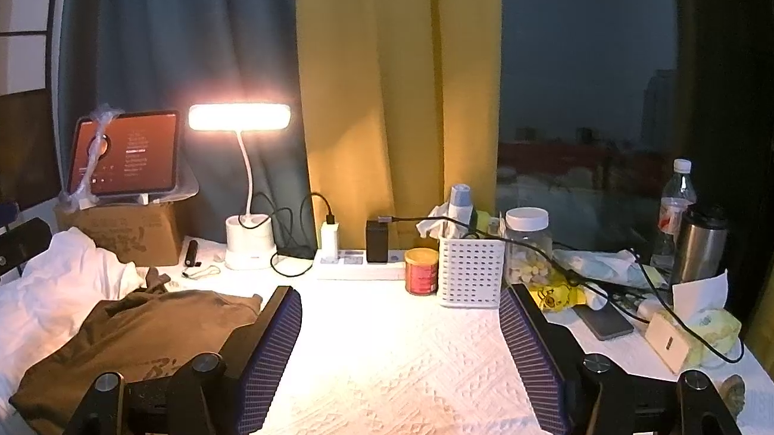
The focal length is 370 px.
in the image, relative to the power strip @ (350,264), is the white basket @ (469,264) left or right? right
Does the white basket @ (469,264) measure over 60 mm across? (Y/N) Y
